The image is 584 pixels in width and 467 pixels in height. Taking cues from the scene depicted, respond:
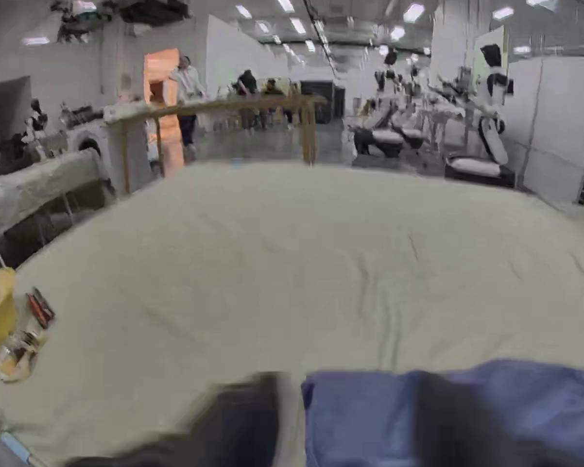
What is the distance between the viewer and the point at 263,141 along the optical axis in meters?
5.353

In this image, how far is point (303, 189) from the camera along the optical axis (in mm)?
839

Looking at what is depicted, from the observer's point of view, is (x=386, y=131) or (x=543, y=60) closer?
(x=543, y=60)

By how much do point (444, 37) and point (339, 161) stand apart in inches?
158.81

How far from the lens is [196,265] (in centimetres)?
47.1

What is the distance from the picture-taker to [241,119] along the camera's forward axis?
632.4 centimetres

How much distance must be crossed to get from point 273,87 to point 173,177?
5752 mm

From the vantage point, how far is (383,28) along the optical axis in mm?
6116

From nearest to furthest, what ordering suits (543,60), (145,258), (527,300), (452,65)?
(527,300)
(145,258)
(543,60)
(452,65)

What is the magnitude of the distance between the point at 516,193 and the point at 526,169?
8.449 feet

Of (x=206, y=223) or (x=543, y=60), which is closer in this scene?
(x=206, y=223)

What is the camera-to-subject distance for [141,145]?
2.420 meters

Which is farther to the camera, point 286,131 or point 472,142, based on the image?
point 286,131

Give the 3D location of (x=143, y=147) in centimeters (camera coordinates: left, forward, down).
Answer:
(149.8, 246.7, -85.8)

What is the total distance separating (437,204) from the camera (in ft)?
2.361

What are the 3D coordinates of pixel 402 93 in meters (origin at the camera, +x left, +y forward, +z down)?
(-1.410, 3.253, -1.947)

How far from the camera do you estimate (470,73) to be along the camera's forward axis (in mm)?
4218

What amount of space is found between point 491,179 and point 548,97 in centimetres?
152.5

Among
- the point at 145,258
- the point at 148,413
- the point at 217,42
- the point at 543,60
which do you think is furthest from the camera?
the point at 217,42

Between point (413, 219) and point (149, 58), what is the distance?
8.292 m

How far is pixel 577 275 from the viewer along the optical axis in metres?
0.364

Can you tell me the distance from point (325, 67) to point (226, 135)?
3504 millimetres

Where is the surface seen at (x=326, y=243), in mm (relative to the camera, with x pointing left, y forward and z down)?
(-65, 518, 20)
